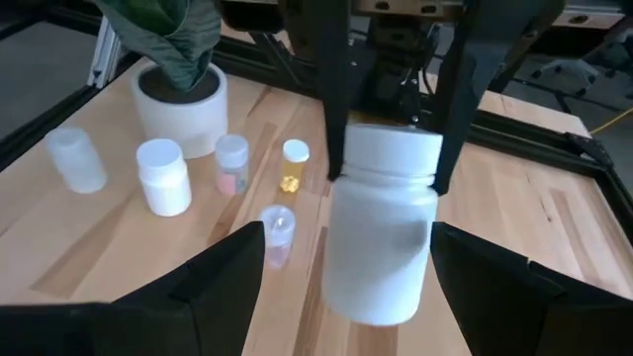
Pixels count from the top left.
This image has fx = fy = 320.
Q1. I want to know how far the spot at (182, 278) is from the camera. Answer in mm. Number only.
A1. 67

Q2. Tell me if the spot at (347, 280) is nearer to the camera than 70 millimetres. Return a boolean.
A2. False

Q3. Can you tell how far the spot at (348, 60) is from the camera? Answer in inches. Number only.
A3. 5.0

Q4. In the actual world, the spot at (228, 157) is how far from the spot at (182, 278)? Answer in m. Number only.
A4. 0.248

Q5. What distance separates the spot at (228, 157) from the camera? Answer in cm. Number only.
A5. 30.4

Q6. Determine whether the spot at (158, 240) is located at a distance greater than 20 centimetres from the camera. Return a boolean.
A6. True

